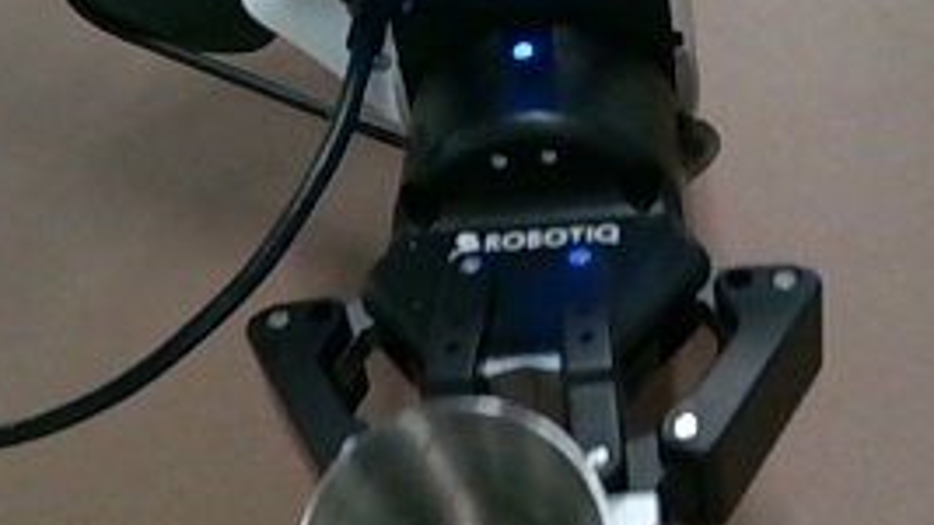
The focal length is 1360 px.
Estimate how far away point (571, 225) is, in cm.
29.2
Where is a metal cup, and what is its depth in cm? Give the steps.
Position in the image: (456, 491)
Edge pixels: (317, 483), (600, 487)
Apparent size = sqrt((600 - 317)^2 + (487 - 483)^2) = 283 px
Actual size: about 5.2 cm
Distance = focal length * actual size / apparent size = 1360 * 5.2 / 283 = 25.0 cm
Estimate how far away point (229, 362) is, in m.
0.455
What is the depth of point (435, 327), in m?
0.278
